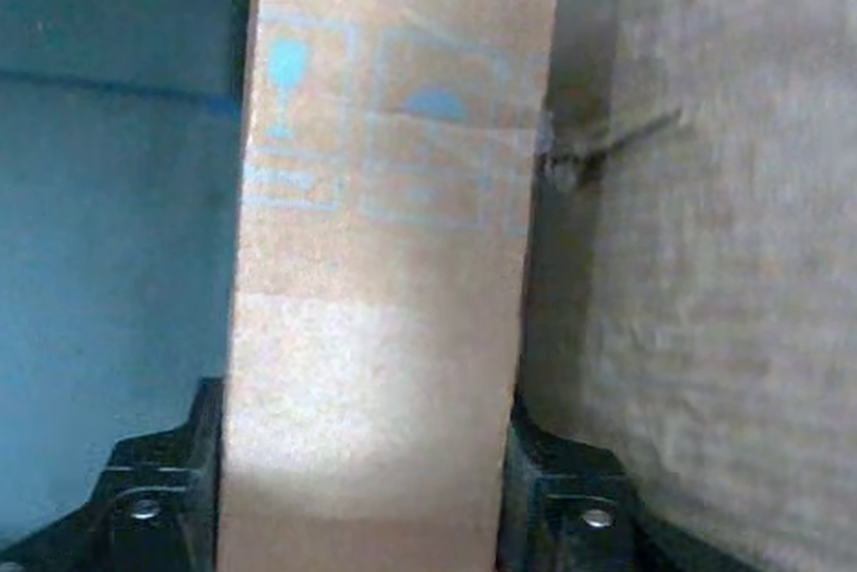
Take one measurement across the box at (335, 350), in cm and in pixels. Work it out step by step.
True span ≈ 5.0 cm
Edges: (230, 342), (517, 364)
Span in pixels = sqrt((517 - 230)^2 + (364 - 342)^2) = 288 px
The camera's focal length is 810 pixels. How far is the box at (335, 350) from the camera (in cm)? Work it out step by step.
Distance = focal length * true span / span in pixels = 810 * 5.0 / 288 = 14.1 cm
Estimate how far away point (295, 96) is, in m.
0.137
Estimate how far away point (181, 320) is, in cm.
28.4
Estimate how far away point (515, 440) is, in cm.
13.9
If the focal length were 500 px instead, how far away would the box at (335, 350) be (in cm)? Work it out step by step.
Distance = focal length * true span / span in pixels = 500 * 5.0 / 288 = 8.7 cm
